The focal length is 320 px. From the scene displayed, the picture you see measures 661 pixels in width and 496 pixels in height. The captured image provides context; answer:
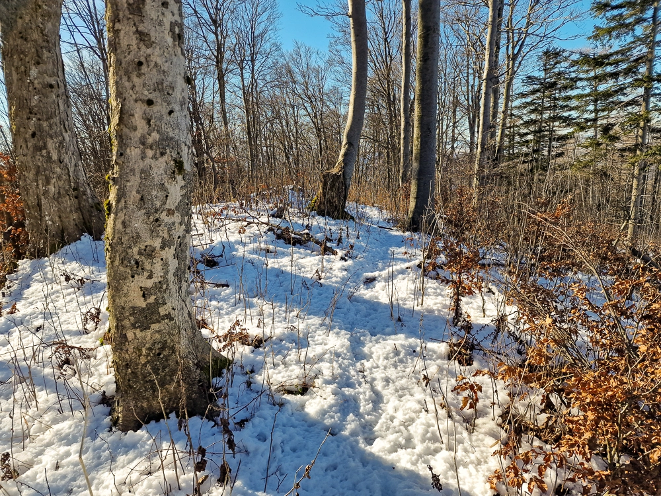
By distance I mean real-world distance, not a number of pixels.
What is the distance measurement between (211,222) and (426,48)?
4528 millimetres

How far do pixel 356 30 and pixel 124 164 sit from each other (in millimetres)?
6164

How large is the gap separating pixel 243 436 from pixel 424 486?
1.06 metres

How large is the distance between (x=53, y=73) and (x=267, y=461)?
15.7 ft

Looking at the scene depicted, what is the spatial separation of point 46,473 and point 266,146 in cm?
1590

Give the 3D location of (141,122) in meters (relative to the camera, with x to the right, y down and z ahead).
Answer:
(-0.94, -0.62, 1.61)

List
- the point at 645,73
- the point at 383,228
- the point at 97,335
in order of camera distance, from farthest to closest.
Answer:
1. the point at 645,73
2. the point at 383,228
3. the point at 97,335

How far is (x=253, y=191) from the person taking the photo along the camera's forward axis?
26.8 ft

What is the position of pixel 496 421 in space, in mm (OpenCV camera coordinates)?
(1112, 1161, 2158)

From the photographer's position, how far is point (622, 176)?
13.0 m

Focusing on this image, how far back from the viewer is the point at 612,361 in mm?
1617

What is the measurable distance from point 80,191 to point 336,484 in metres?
4.53

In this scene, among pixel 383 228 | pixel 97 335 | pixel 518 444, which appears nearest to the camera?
pixel 518 444

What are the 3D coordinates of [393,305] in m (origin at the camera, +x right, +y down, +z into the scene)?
(0.71, 0.64, 3.63)

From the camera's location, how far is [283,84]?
53.3 feet

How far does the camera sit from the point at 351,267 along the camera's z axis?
14.7 ft

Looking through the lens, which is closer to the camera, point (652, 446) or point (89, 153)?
point (652, 446)

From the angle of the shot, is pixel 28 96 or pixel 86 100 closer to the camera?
pixel 28 96

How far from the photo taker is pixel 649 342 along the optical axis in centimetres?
151

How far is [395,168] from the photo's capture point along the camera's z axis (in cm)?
1561

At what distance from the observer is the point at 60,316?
295cm

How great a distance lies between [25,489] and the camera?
62.4 inches
